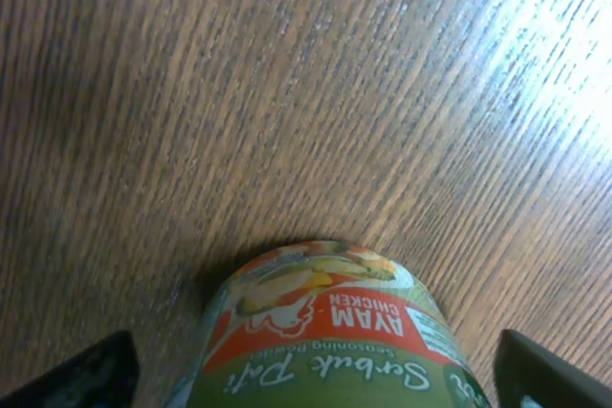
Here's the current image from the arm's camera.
From the camera's perspective on the wrist, up or down to point at the green seasoning jar near <335, 341>? up
i need the depth for the green seasoning jar near <335, 341>
No need to be exact. roughly 6 cm
